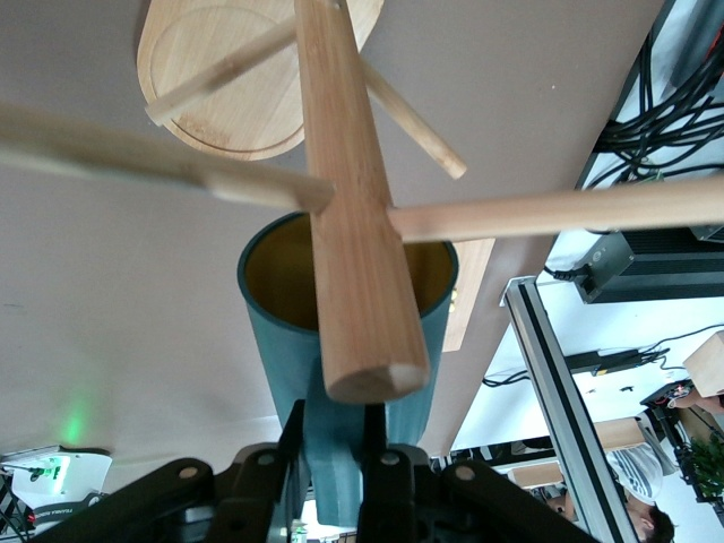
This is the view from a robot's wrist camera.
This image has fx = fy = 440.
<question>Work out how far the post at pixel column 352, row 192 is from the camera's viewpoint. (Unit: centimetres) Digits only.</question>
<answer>11.8</answer>
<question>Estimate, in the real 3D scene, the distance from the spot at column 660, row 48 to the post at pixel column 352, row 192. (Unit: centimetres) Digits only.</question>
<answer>38.6</answer>
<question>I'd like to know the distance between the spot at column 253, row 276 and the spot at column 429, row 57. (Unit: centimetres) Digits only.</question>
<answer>27.0</answer>
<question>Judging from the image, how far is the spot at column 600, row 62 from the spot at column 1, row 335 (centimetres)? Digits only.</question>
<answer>76.8</answer>
